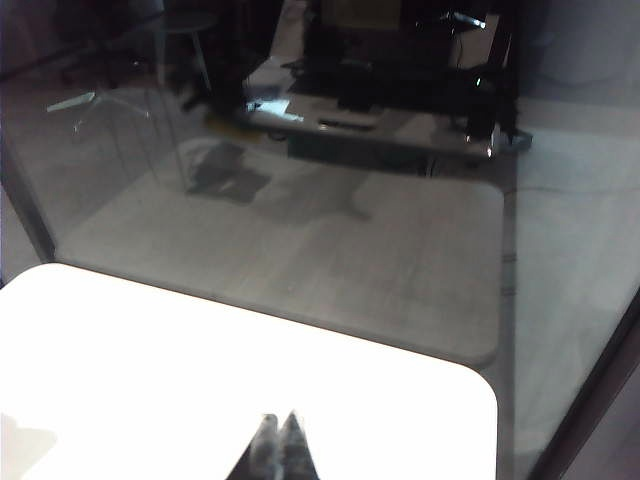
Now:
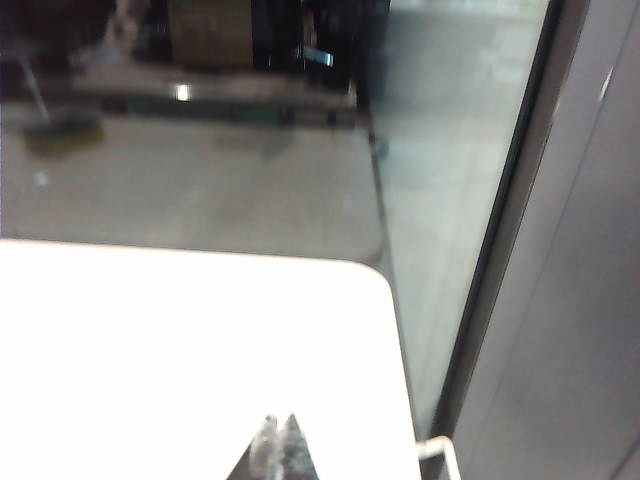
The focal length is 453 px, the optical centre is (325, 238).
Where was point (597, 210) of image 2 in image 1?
out of view
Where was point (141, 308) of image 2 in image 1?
[299, 385]
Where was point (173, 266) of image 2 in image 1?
[322, 345]
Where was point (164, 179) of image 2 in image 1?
[323, 283]
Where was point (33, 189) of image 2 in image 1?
[231, 274]
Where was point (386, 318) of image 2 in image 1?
[489, 433]
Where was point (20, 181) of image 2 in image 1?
[223, 268]
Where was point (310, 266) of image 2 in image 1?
[430, 363]
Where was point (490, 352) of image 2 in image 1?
[583, 464]
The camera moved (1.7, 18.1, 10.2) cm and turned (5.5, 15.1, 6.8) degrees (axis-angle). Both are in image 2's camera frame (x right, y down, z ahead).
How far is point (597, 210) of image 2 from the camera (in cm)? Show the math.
In image 1: out of view, so can't triangulate
Estimated depth ≈ 40.5 cm
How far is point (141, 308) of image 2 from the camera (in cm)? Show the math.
In image 1: (299, 385)
Lens distortion: small
With the camera's turn undone = (299, 385) rotated by (-5.5, -15.1, -6.8) degrees = (194, 453)
Disparity in y = 453 − 308 = 145 px
Pixels from centre = 453 − 238 = 215 px
Depth = (focal length × move down − pixels from centre × move ahead) ÷ disparity = (453 × 18.1 − 215 × 10.2) ÷ 145 = (8199.3 − 2193) ÷ 145 = 6006.3 ÷ 145 = 41.4 cm
